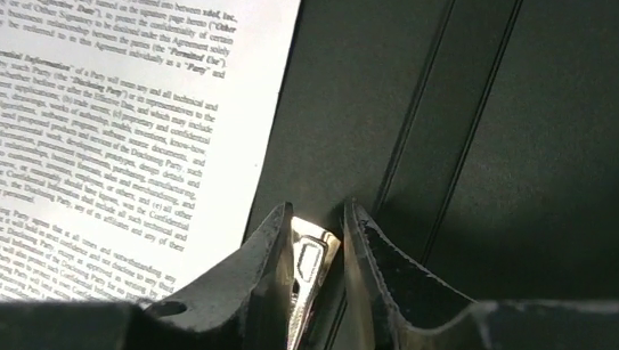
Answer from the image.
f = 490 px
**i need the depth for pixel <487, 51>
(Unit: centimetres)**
~15.0 centimeters

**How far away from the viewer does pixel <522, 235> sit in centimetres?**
~14.8 centimeters

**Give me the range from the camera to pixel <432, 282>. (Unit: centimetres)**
~8.8 centimeters

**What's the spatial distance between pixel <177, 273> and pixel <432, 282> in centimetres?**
~12.8 centimeters

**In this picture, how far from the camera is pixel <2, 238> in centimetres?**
~21.9 centimeters

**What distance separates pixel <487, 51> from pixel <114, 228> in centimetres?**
~15.6 centimeters

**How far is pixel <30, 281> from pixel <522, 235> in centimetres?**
~20.0 centimeters

